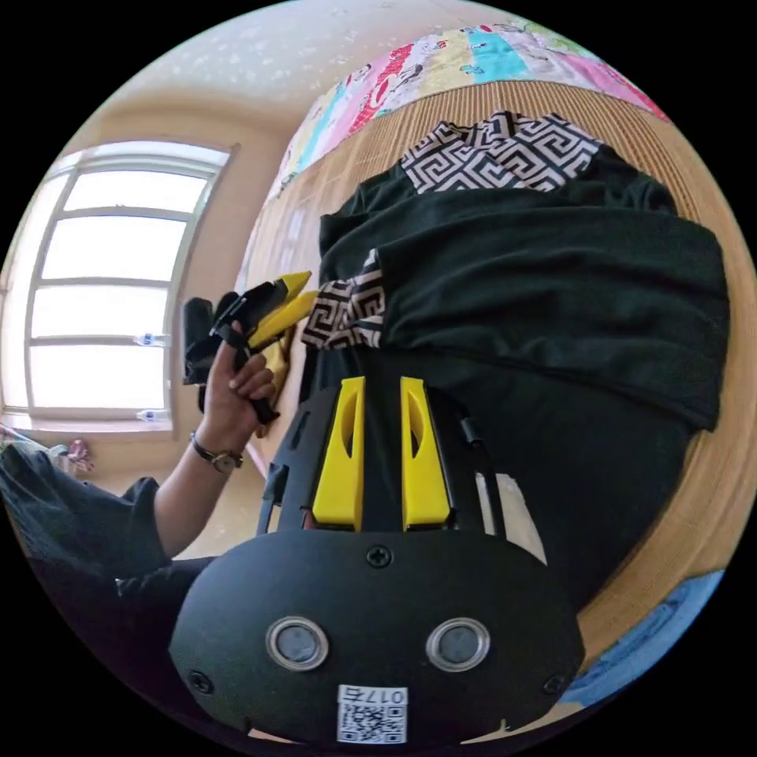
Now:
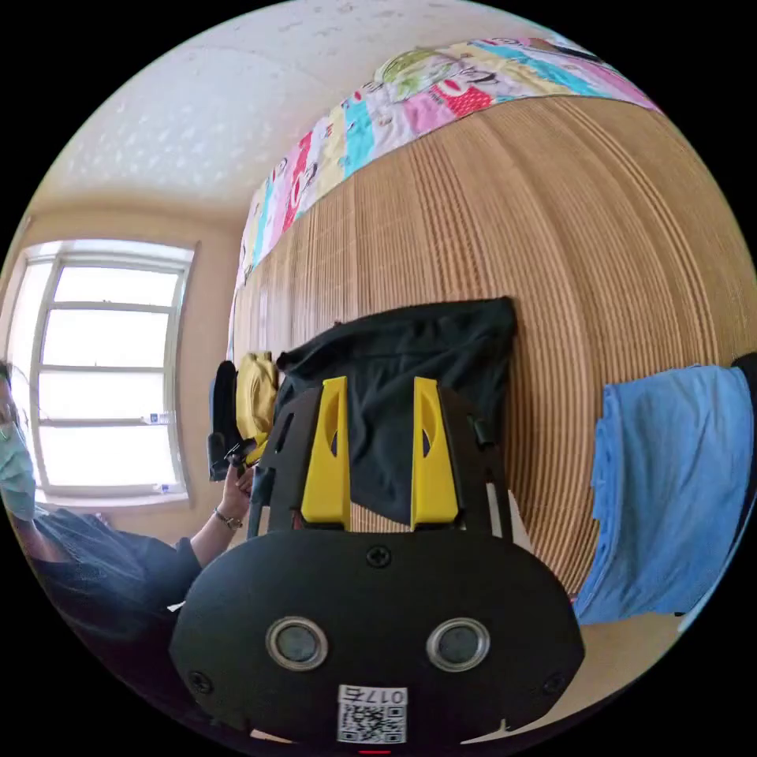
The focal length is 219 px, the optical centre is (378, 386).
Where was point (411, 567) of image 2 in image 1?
on the gripper
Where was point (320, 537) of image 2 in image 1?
on the gripper
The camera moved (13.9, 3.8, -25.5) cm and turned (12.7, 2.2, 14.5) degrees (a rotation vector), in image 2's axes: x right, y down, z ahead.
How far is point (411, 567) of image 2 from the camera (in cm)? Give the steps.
In image 1: it moves with the camera, so can't triangulate
Depth by eye ≈ 4.2 cm
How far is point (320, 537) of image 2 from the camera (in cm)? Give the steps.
In image 1: it moves with the camera, so can't triangulate
Depth by eye ≈ 4.7 cm
